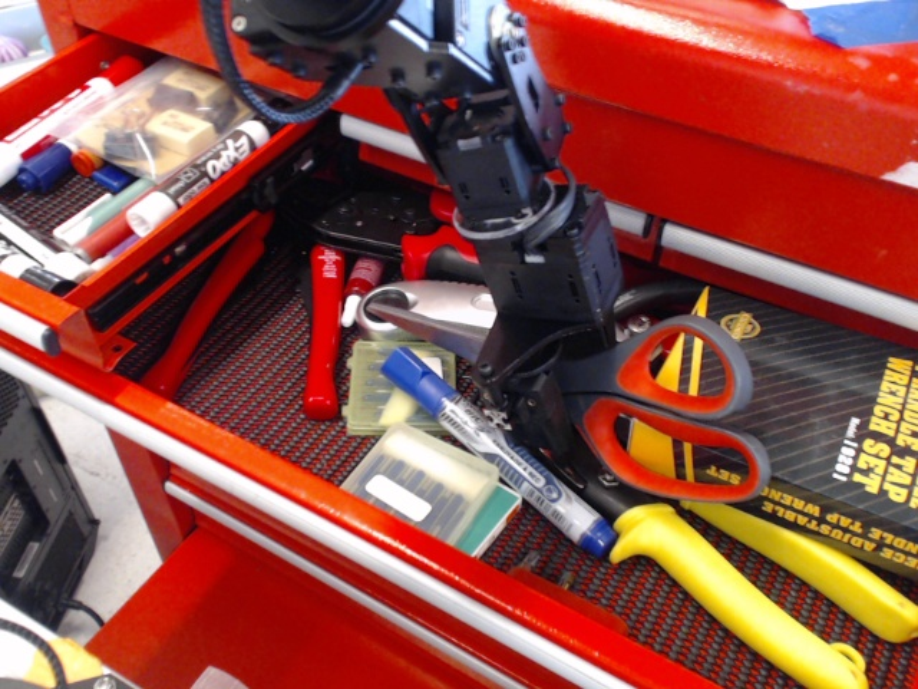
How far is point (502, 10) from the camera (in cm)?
27.7
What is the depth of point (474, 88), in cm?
27.5
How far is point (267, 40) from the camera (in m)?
0.236
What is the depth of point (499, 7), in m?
0.275
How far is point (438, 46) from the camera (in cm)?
24.3
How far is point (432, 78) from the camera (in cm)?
26.5
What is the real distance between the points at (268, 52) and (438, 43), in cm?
4.7
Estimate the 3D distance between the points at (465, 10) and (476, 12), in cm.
0.8
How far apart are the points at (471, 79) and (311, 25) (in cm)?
6.7
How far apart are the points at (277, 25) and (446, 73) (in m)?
0.059
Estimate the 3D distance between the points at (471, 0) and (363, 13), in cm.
5.6
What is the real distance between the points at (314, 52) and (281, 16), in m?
0.028
